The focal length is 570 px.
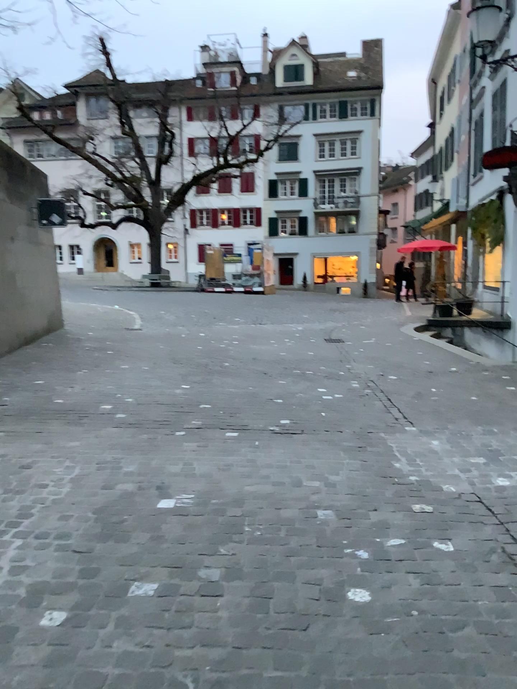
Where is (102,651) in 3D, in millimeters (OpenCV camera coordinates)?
(-534, 1083, 1964)

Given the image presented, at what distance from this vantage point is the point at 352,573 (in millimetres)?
2518

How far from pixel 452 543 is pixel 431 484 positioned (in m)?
0.78

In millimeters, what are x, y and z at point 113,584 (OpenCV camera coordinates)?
(-600, 1028, 2373)

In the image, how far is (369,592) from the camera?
2.37 m

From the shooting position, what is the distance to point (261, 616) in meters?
2.18

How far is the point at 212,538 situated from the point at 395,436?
2239 mm

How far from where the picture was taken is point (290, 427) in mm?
4785

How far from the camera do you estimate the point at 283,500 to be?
3.29 metres

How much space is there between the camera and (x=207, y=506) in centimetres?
319

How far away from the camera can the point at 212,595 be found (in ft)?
7.59

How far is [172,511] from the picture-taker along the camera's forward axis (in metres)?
3.11

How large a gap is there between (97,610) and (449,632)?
133 centimetres

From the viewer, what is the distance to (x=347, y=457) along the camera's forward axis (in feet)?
13.3

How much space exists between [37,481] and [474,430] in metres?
3.36

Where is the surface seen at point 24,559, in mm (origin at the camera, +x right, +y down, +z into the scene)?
(-1046, 1001, 2561)
